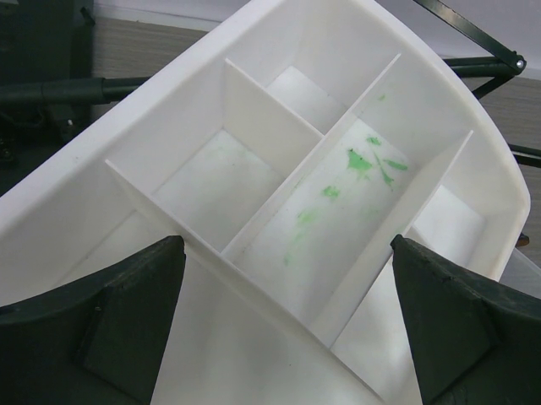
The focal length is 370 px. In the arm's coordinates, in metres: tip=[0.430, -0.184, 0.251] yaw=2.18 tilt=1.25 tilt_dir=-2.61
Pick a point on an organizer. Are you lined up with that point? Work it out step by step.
Organizer: at (306, 143)
Where the gripper would land, going straight down: (274, 263)
Offset right in the image ≈ 0.008 m
Offset up in the image ≈ 0.048 m
Image right, in the arm's axes = (cos(yaw), sin(yaw)) = (cos(2.18), sin(2.18)) = (-0.572, 0.820)
Image up, in the arm's axes = (-sin(yaw), cos(yaw)) = (-0.820, -0.572)
Move = offset right × image right + offset up × image up = 0.008 × (-0.572, 0.820) + 0.048 × (-0.820, -0.572) = (-0.044, -0.021) m
Goal = tip + move = (0.430, -0.184) + (-0.044, -0.021) = (0.386, -0.205) m
Distance to move = √((-0.044)² + (-0.021)²) = 0.049 m
Lined up (within 0.02 m)? 0.049 ≥ 0.02, so no
